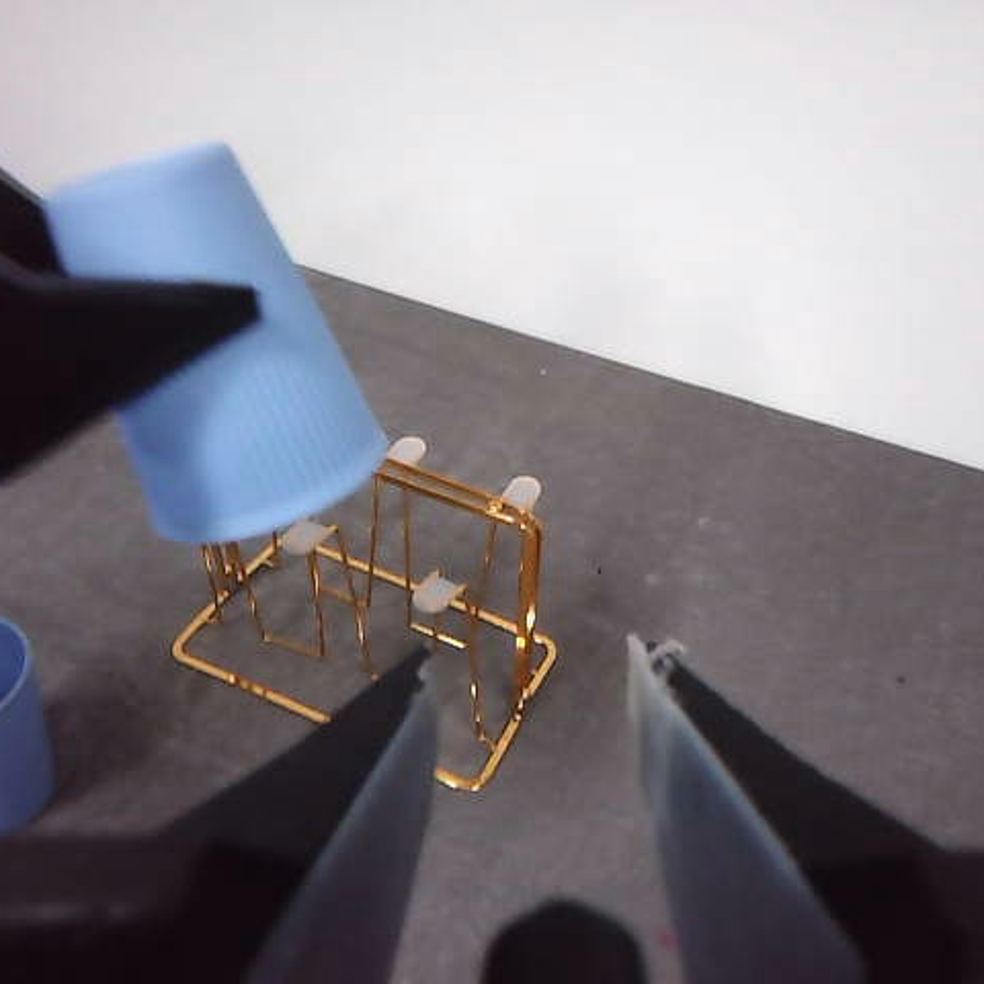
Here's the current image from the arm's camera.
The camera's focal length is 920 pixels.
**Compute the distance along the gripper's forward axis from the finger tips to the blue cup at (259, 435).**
About 0.156 metres.

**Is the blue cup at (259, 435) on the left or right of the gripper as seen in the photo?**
It's left for the blue cup at (259, 435).

